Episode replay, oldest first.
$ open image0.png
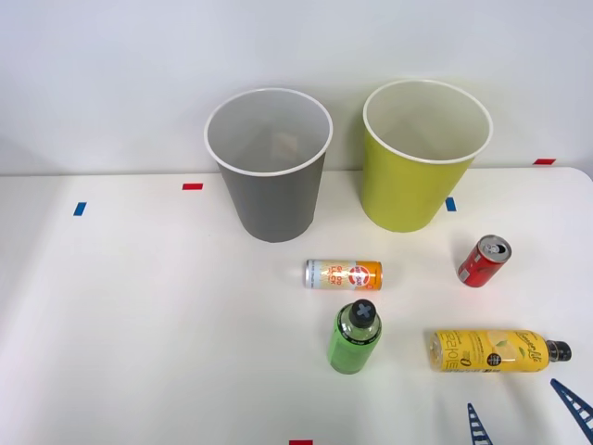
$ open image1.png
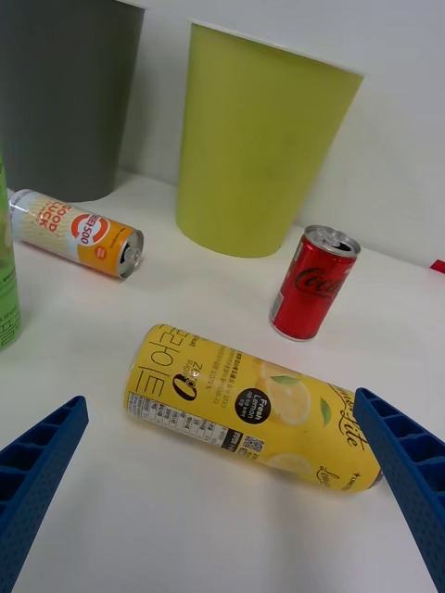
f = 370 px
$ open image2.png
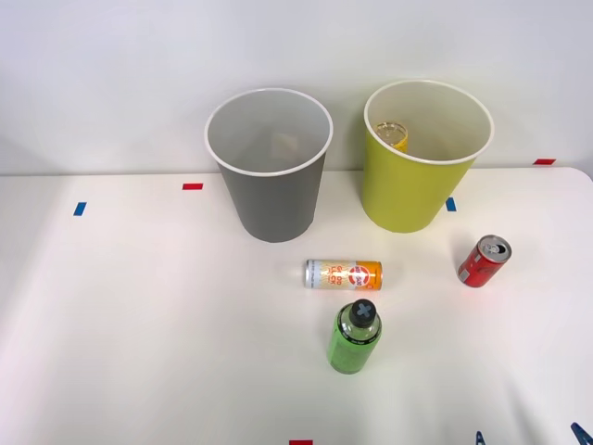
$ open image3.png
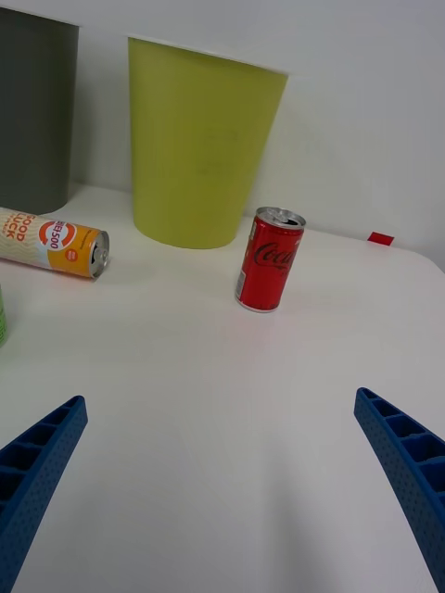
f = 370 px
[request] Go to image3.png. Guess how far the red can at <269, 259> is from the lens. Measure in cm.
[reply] Around 36.4 cm
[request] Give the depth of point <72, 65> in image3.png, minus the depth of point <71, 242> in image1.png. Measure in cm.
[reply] 10.2 cm
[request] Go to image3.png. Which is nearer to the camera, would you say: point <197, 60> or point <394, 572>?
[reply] Point <394, 572>
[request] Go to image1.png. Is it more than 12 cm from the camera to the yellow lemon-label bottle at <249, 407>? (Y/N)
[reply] Y
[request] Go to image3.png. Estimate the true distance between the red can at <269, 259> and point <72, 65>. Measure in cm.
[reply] Around 35.6 cm
